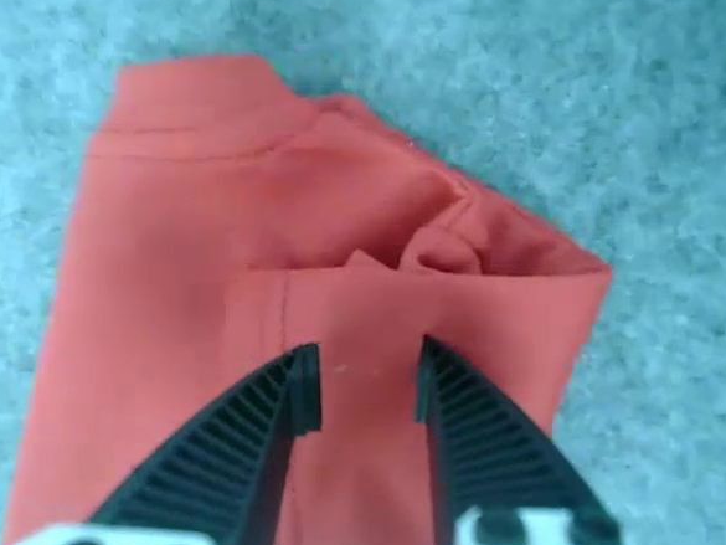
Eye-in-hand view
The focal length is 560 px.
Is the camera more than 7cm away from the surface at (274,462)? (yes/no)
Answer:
Yes
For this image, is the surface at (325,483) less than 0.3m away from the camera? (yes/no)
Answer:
Yes
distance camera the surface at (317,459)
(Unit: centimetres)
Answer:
15.2cm
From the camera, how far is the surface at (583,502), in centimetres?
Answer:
8.6cm
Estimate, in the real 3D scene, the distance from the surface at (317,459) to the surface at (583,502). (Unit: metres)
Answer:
0.081m
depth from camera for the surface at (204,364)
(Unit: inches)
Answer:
6.2in
